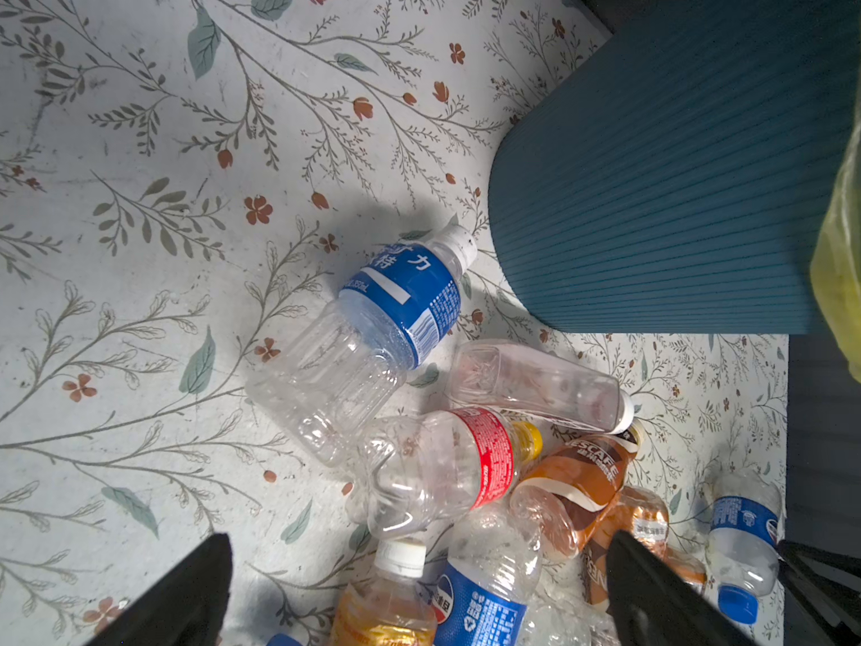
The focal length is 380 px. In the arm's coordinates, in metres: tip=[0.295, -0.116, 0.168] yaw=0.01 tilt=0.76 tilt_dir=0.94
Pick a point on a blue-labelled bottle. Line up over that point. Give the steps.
Blue-labelled bottle: pixel (373, 315)
Going straight down, the gripper lands at: (284, 456)
Gap right in the picture: about 0.033 m
Gap up in the picture: about 0.075 m
Picture right, in the arm's axes = (cos(yaw), sin(yaw)) = (cos(0.01), sin(0.01)) = (1.000, 0.010)
Picture up, in the arm's axes = (-sin(yaw), cos(yaw)) = (-0.010, 1.000)
Move = gap right * picture right + gap up * picture up = 0.033 * (1.000, 0.010) + 0.075 * (-0.010, 1.000) = (0.032, 0.075) m
Goal = tip + move = (0.295, -0.116) + (0.032, 0.075) = (0.327, -0.041) m
Distance to move = sqrt(0.032^2 + 0.075^2) = 0.082 m
Lined up before moving (within 0.02 m)? 0.082 >= 0.02, so no
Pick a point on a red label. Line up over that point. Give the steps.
Red label: pixel (486, 427)
Going straight down, the gripper lands at: (284, 456)
Gap right in the picture: about 0.115 m
Gap up in the picture: about 0.014 m
Picture right, in the arm's axes = (cos(yaw), sin(yaw)) = (cos(0.01), sin(0.01)) = (1.000, 0.010)
Picture up, in the arm's axes = (-sin(yaw), cos(yaw)) = (-0.010, 1.000)
Move = gap right * picture right + gap up * picture up = 0.115 * (1.000, 0.010) + 0.014 * (-0.010, 1.000) = (0.115, 0.015) m
Goal = tip + move = (0.295, -0.116) + (0.115, 0.015) = (0.410, -0.101) m
Distance to move = sqrt(0.115^2 + 0.015^2) = 0.116 m
Lined up before moving (within 0.02 m)? 0.116 >= 0.02, so no
